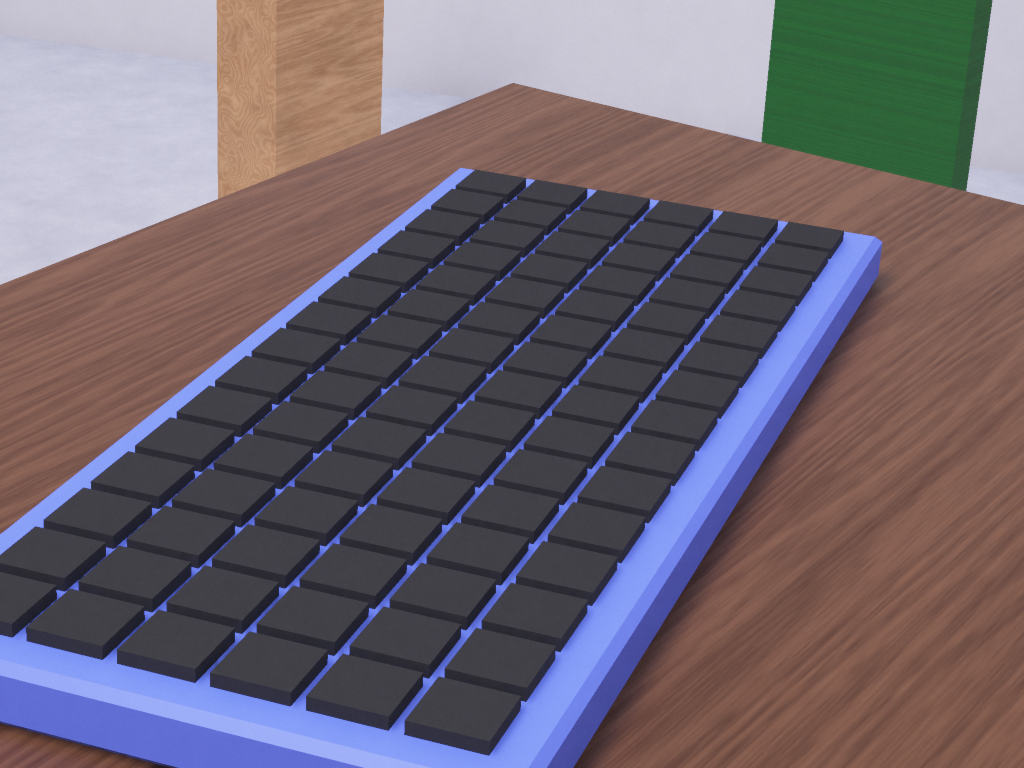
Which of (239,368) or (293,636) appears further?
(239,368)

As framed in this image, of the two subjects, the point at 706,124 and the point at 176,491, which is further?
the point at 706,124

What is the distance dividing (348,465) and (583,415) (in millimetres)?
60

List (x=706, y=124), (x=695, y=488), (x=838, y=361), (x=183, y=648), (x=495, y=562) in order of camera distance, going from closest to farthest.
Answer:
(x=183, y=648) < (x=495, y=562) < (x=695, y=488) < (x=838, y=361) < (x=706, y=124)

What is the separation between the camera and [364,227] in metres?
0.668

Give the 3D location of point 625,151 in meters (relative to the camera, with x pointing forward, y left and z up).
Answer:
(0.744, -0.037, 0.076)

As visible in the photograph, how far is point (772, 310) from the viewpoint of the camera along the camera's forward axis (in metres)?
0.579

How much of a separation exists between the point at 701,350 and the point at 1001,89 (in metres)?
3.181

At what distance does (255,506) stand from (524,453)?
63 mm

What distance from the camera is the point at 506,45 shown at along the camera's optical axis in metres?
3.828

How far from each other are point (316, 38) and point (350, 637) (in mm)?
2354

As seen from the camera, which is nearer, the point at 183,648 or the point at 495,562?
the point at 183,648

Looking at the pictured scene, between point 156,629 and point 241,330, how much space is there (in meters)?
0.183

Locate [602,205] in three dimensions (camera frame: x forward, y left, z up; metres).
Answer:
(0.645, -0.026, 0.051)

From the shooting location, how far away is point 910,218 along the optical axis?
2.289 feet

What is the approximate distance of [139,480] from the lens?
476mm

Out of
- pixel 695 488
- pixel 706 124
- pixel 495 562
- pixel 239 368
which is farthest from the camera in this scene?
pixel 706 124

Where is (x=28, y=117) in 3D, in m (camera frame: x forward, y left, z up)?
(3.674, 0.785, 0.433)

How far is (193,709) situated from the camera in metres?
0.403

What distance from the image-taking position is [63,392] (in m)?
0.554

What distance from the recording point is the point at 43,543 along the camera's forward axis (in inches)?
17.68

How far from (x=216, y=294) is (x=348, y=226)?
0.215 ft

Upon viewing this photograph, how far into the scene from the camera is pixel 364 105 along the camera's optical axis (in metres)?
2.848
